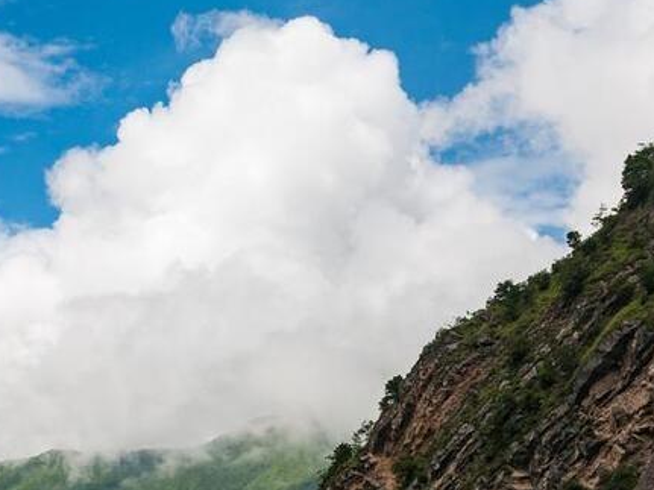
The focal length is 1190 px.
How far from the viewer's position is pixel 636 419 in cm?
8190

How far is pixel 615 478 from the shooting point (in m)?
80.7

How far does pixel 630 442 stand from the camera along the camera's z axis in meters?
81.6

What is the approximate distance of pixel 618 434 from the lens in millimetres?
82584
